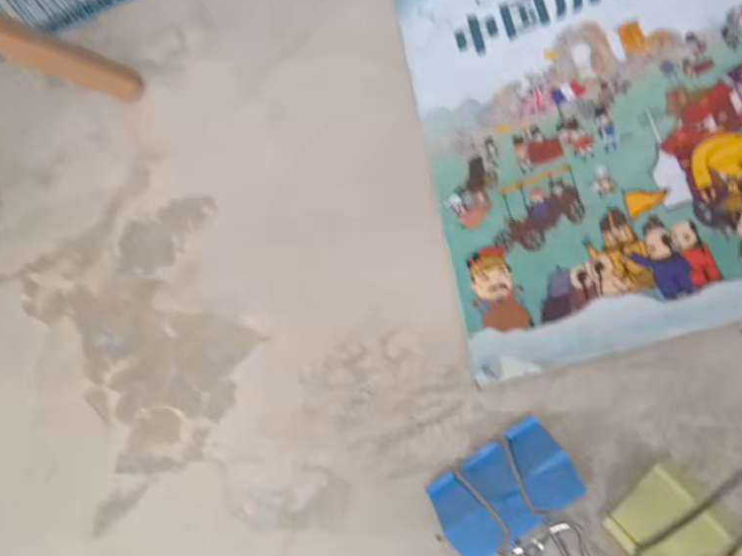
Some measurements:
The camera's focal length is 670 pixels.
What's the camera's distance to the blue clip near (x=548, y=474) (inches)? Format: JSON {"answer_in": 9.3}
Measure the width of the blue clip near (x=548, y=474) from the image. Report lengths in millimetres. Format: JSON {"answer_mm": 35}
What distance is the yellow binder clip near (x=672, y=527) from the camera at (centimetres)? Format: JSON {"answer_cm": 22.1}
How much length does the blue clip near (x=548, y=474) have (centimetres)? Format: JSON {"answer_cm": 5.1}
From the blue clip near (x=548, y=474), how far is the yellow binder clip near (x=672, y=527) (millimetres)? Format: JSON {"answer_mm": 42}
